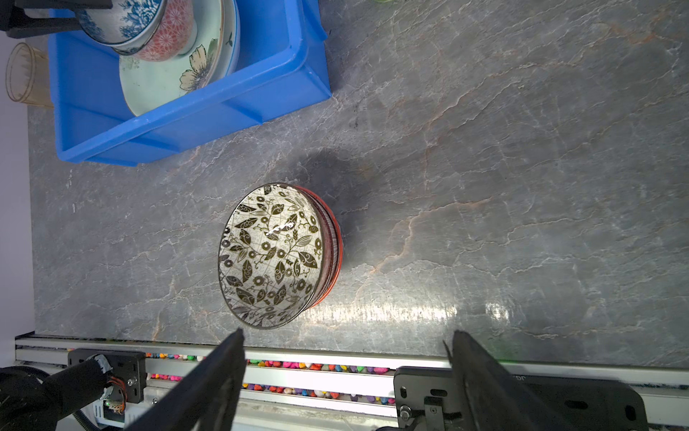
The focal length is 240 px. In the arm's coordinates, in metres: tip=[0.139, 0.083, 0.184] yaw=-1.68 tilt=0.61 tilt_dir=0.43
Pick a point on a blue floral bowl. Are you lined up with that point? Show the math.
Blue floral bowl: pixel (120, 27)
Spot straight below the gripper: (401, 265)
Offset right in the picture ≈ -0.267 m
Offset up in the picture ≈ 0.231 m
Picture right, in the arm's axes = (cos(yaw), sin(yaw)) = (cos(-1.68), sin(-1.68)) = (-0.109, -0.994)
Picture up, in the arm's axes = (-sin(yaw), cos(yaw)) = (0.994, -0.109)
Move = offset right × picture right + offset up × picture up = -0.267 × (-0.109, -0.994) + 0.231 × (0.994, -0.109) = (0.259, 0.240) m
Target = tip + move = (0.139, 0.083) + (0.259, 0.240) = (0.398, 0.323) m
Distance to move = √(0.259² + 0.240²) = 0.353 m
Lined up (within 0.02 m)? 0.353 ≥ 0.02, so no
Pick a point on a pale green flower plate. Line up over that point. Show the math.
Pale green flower plate: pixel (154, 83)
Spot straight below the gripper: (401, 265)
Offset right in the picture ≈ -0.333 m
Offset up in the picture ≈ 0.227 m
Picture right, in the arm's axes = (cos(yaw), sin(yaw)) = (cos(-1.68), sin(-1.68)) = (-0.109, -0.994)
Picture up, in the arm's axes = (-sin(yaw), cos(yaw)) = (0.994, -0.109)
Move = offset right × picture right + offset up × picture up = -0.333 × (-0.109, -0.994) + 0.227 × (0.994, -0.109) = (0.262, 0.306) m
Target = tip + move = (0.139, 0.083) + (0.262, 0.306) = (0.401, 0.389) m
Distance to move = √(0.262² + 0.306²) = 0.403 m
Lined up to begin with (within 0.02 m)? 0.403 ≥ 0.02, so no
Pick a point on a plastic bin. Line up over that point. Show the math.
Plastic bin: pixel (278, 81)
Spot straight below the gripper: (401, 265)
Offset right in the picture ≈ -0.102 m
Offset up in the picture ≈ 0.169 m
Picture right, in the arm's axes = (cos(yaw), sin(yaw)) = (cos(-1.68), sin(-1.68)) = (-0.109, -0.994)
Picture up, in the arm's axes = (-sin(yaw), cos(yaw)) = (0.994, -0.109)
Move = offset right × picture right + offset up × picture up = -0.102 × (-0.109, -0.994) + 0.169 × (0.994, -0.109) = (0.179, 0.083) m
Target = tip + move = (0.139, 0.083) + (0.179, 0.083) = (0.318, 0.166) m
Distance to move = √(0.179² + 0.083²) = 0.197 m
Lined up to begin with (within 0.02 m)? 0.197 ≥ 0.02, so no
